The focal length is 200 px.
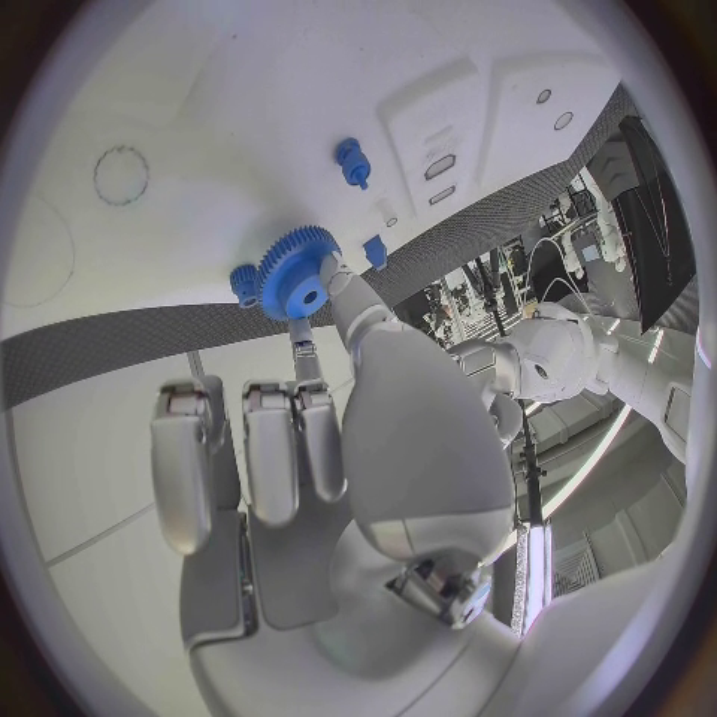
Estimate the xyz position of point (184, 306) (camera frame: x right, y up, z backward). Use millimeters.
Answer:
(-144, 35, -135)

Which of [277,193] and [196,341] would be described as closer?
[277,193]

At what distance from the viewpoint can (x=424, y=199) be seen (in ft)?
0.476

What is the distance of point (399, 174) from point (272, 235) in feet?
0.307

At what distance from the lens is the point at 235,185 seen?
0.074 m

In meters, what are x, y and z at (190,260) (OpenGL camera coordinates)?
(-0.101, 0.049, -0.096)

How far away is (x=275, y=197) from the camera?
0.312 ft

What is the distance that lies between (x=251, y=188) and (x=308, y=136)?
0.035 metres

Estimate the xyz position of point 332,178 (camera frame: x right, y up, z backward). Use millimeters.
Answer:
(-12, 85, -101)

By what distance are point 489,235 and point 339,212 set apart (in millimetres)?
387

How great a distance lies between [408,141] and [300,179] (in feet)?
0.206

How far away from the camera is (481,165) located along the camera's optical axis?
0.118 metres

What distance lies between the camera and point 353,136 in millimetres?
79

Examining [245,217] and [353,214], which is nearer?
[245,217]

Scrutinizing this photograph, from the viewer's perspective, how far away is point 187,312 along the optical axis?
146mm

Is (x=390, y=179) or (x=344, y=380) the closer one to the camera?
(x=390, y=179)

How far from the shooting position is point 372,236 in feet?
0.614

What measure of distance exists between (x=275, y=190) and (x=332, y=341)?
3.841 ft

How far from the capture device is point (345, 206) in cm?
13.0

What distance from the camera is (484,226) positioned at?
0.284 metres

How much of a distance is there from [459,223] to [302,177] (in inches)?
9.64

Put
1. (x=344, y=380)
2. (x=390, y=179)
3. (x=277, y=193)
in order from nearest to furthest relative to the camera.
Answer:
(x=277, y=193), (x=390, y=179), (x=344, y=380)

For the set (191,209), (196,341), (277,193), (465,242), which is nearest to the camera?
(191,209)
